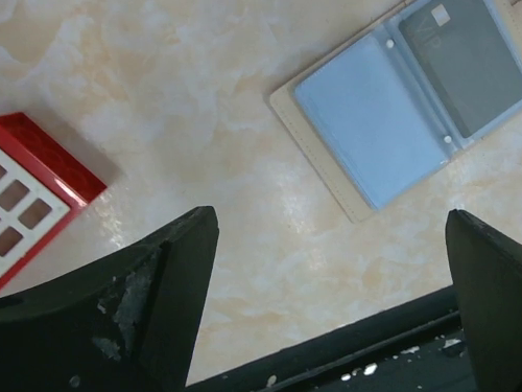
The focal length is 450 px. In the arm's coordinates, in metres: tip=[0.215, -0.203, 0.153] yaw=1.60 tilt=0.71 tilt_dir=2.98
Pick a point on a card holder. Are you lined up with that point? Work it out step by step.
Card holder: at (369, 121)
Spot straight below the gripper: (291, 156)
Gap right in the picture ≈ 0.047 m
Gap up in the picture ≈ 0.023 m
Picture right, in the arm's axes = (cos(yaw), sin(yaw)) = (cos(1.60), sin(1.60)) = (-0.029, 1.000)
Picture up, in the arm's axes = (-sin(yaw), cos(yaw)) = (-1.000, -0.029)
Move = gap right × picture right + gap up × picture up = 0.047 × (-0.029, 1.000) + 0.023 × (-1.000, -0.029) = (-0.024, 0.046) m
Target = tip + move = (0.215, -0.203) + (-0.024, 0.046) = (0.191, -0.157) m
Distance to move = √((-0.024)² + 0.046²) = 0.052 m
Lined up (within 0.02 m)? 0.052 ≥ 0.02, so no
